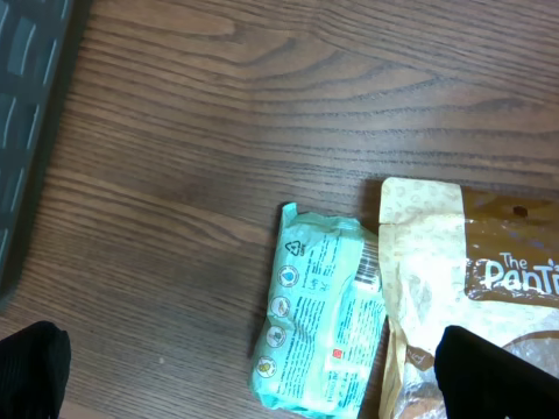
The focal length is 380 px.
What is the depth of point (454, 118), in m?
0.24
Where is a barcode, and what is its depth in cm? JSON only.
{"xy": [368, 277], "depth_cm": 22.7}
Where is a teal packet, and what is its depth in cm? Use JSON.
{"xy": [319, 339], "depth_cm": 22.6}
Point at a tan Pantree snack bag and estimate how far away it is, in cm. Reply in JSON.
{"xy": [500, 262], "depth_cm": 19.3}
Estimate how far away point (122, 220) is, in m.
0.26
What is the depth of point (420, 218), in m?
0.20
